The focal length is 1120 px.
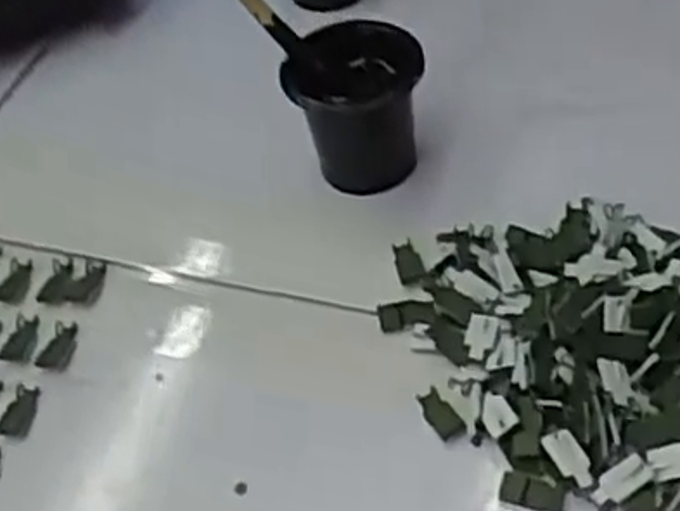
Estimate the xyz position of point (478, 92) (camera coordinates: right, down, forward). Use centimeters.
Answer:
(4.6, -5.4, 36.8)

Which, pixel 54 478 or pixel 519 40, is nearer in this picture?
pixel 54 478

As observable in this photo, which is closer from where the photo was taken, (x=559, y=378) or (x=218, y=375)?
(x=559, y=378)

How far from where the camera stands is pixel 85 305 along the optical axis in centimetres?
30.0

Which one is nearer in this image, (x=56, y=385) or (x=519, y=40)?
(x=56, y=385)

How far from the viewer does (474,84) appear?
0.367 metres

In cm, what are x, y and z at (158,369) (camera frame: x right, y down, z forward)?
(-4.5, 2.9, 28.4)

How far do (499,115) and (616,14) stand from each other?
5.0 cm

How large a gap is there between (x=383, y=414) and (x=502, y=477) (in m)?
0.034

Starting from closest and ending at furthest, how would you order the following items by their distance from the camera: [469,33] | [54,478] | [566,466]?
[566,466] < [54,478] < [469,33]

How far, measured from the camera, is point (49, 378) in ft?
0.938

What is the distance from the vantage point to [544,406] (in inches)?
9.88

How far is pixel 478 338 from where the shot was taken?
266mm

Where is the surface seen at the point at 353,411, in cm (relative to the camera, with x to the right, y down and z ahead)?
(0.3, 3.7, 26.6)

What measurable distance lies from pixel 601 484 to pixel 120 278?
0.140m

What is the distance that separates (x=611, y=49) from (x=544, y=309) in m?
0.138

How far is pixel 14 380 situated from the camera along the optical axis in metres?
0.286

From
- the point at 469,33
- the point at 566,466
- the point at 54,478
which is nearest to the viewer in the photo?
the point at 566,466

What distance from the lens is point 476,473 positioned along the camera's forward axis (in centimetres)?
24.9

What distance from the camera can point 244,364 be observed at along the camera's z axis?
282 mm

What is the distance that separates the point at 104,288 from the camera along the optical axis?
303 millimetres

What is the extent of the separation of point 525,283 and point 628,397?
41 mm

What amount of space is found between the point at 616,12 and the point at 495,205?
0.077 meters
